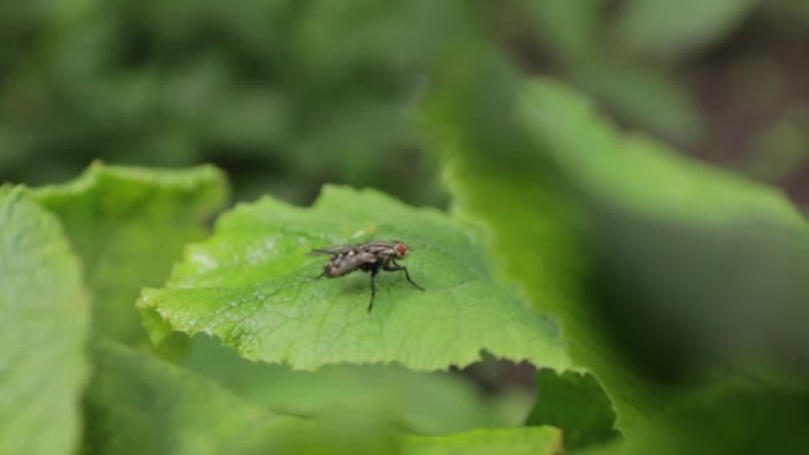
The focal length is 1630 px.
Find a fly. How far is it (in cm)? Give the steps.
Pixel: (365, 261)
Opposite edges: (309, 253), (406, 268)
Apparent size = √((406 - 309)² + (268 - 253)²) = 98 px
True size ≈ 1.2 cm
Distance = focal length · true size / apparent size = 1630 · 1.2 / 98 = 20.0 cm
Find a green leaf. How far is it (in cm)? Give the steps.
Pixel: (334, 314)
Opposite edges: (147, 290), (554, 322)
Apparent size = √((554 - 147)² + (322 - 290)²) = 408 px
True size ≈ 4.6 cm
Distance = focal length · true size / apparent size = 1630 · 4.6 / 408 = 18.4 cm
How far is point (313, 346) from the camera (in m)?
0.173
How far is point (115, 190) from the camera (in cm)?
21.2
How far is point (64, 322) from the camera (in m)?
0.151
